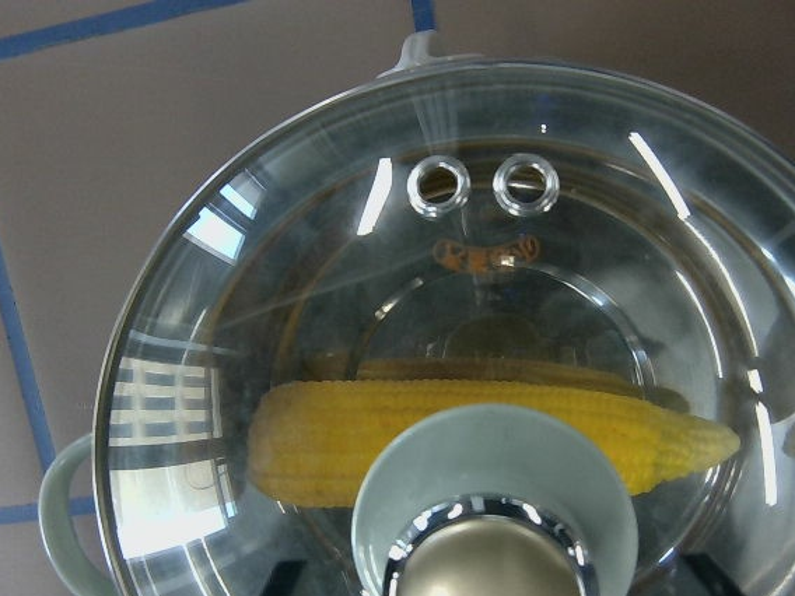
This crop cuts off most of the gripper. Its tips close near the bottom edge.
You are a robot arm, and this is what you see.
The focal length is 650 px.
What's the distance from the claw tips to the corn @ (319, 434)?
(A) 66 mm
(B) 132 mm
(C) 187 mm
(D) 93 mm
D
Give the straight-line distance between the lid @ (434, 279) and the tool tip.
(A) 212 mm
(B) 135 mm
B
